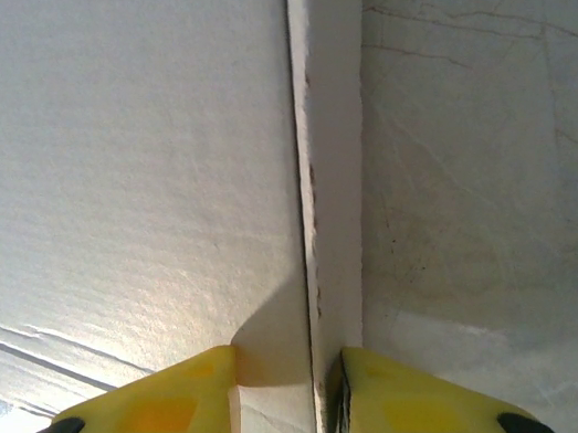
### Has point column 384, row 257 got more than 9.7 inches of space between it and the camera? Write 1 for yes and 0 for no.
0

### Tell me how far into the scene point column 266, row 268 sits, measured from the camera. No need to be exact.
Maybe 8 centimetres.

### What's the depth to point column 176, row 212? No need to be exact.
Its depth is about 9 centimetres.

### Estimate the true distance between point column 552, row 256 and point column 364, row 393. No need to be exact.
roughly 5 centimetres

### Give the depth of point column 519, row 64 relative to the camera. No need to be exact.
The depth is 7 centimetres.

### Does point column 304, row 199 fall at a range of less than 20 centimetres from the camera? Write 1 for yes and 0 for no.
1

